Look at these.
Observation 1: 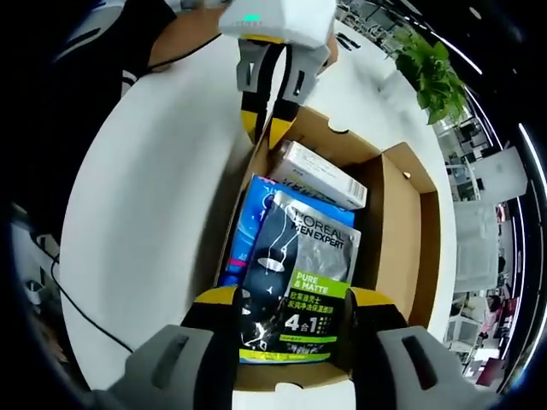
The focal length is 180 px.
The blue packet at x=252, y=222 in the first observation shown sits 16.0 cm from the camera.
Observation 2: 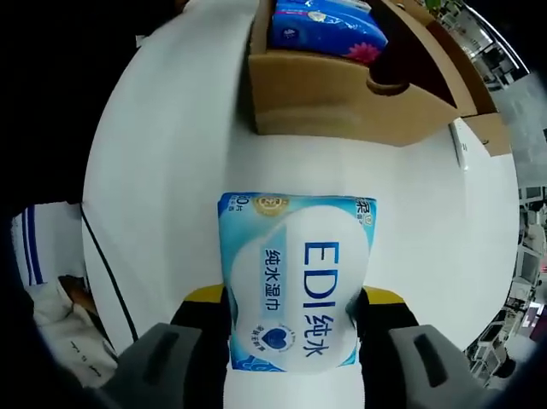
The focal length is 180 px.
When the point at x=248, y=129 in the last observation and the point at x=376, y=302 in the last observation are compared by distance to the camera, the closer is the point at x=376, y=302 in the last observation.
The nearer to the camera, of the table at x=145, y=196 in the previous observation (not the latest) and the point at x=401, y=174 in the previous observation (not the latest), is the table at x=145, y=196 in the previous observation (not the latest).
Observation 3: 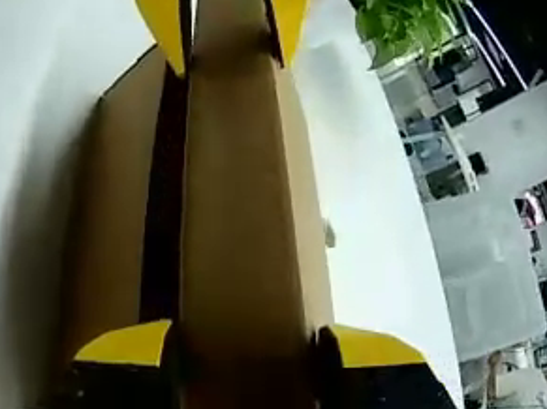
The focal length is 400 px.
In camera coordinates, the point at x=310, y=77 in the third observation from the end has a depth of 13.1 cm.
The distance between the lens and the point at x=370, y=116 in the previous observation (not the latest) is 11.1 cm.
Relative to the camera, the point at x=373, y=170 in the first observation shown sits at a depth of 22.5 cm.
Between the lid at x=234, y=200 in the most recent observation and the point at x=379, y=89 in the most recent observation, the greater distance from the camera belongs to the point at x=379, y=89 in the most recent observation.
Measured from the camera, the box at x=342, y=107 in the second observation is 10.4 cm away.
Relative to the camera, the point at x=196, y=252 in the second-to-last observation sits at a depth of 14.7 cm.
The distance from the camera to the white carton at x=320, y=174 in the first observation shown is 19.7 cm.
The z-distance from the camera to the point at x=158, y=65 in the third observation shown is 23.5 cm.
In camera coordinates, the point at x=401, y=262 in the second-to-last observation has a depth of 15.8 cm.
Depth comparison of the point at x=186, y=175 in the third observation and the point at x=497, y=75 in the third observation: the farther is the point at x=497, y=75 in the third observation.
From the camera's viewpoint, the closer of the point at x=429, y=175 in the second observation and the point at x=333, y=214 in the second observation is the point at x=333, y=214 in the second observation.
